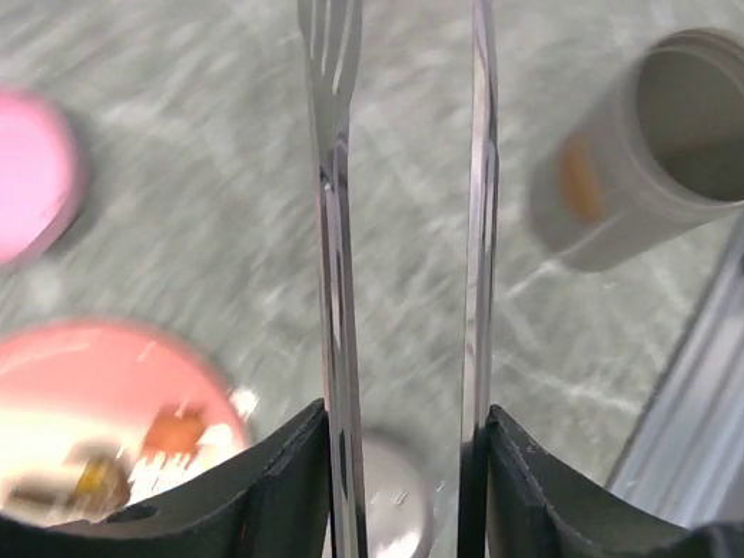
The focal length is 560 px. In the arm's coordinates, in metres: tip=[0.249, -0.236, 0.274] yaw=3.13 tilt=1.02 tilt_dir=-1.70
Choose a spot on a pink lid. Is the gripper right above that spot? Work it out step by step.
Pink lid: pixel (27, 178)
Where the gripper would land: (360, 416)
Offset right in the image ≈ -0.224 m
Offset up in the image ≈ 0.152 m
Image right, in the arm's axes = (cos(yaw), sin(yaw)) = (cos(3.13), sin(3.13)) = (-1.000, 0.012)
Image up, in the arm's axes = (-sin(yaw), cos(yaw)) = (-0.012, -1.000)
Move = offset right × image right + offset up × image up = -0.224 × (-1.000, 0.012) + 0.152 × (-0.012, -1.000) = (0.222, -0.155) m
Goal = tip + move = (0.249, -0.236) + (0.222, -0.155) = (0.471, -0.391) m
Distance to move = √(0.222² + (-0.155)²) = 0.271 m
Lined up (within 0.02 m)? 0.271 ≥ 0.02, so no
